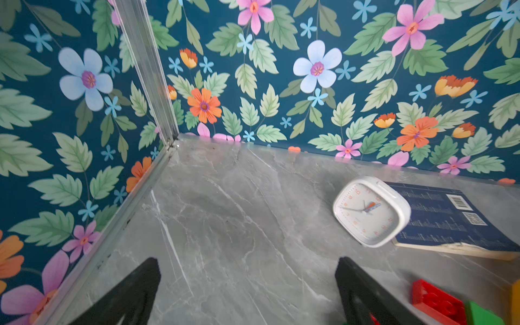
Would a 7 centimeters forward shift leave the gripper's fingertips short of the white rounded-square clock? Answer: Yep
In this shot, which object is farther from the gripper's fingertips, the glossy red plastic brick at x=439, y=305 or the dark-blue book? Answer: The dark-blue book
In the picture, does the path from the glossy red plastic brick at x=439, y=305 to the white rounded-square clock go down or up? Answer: Up
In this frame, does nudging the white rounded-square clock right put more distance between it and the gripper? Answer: Yep
